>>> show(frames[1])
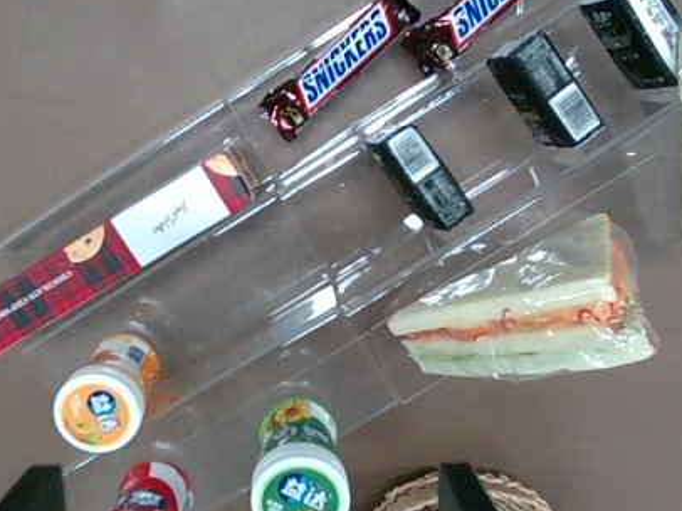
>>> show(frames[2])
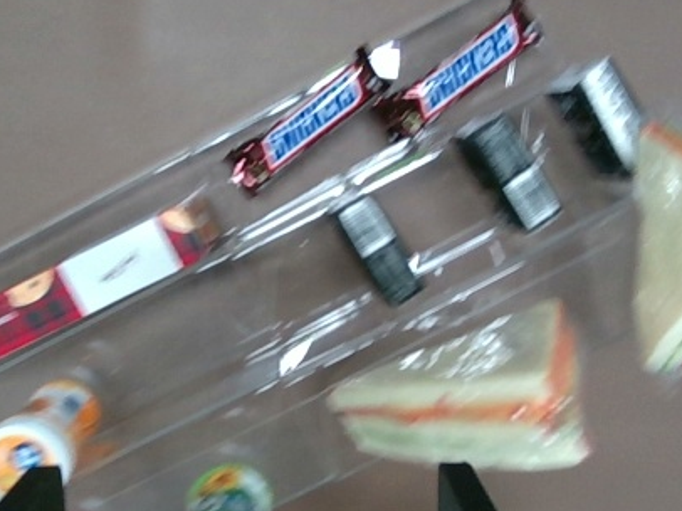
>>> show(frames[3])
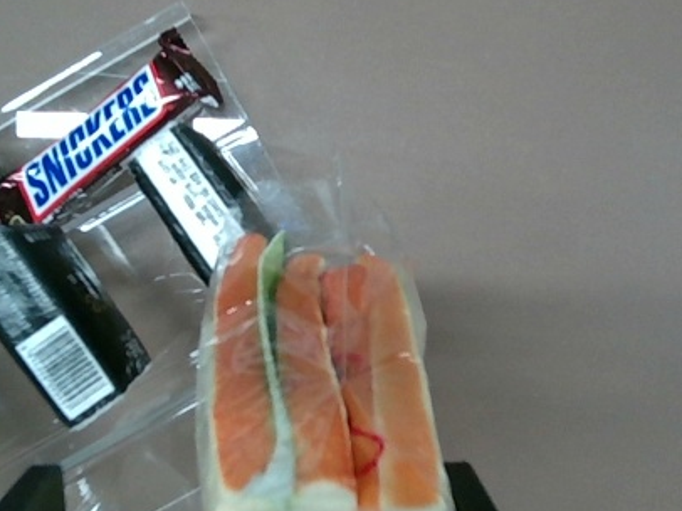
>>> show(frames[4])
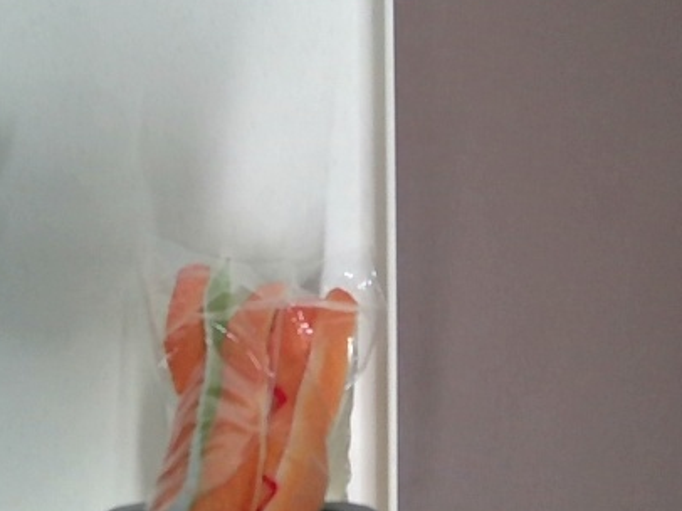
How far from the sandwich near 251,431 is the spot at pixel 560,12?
20.6 cm.
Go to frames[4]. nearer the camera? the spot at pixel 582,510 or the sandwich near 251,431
The sandwich near 251,431.
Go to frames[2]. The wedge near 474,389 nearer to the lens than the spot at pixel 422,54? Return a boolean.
True
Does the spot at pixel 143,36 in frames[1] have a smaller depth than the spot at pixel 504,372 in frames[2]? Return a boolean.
False
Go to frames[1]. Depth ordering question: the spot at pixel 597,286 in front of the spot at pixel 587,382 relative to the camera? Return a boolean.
True
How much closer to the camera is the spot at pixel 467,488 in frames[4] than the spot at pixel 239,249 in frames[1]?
30.9 cm.
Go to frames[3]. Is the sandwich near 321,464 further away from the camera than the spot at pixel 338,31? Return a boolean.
False
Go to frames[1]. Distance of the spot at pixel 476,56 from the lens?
52.8 cm.
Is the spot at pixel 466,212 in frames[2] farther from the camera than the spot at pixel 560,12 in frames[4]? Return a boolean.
True
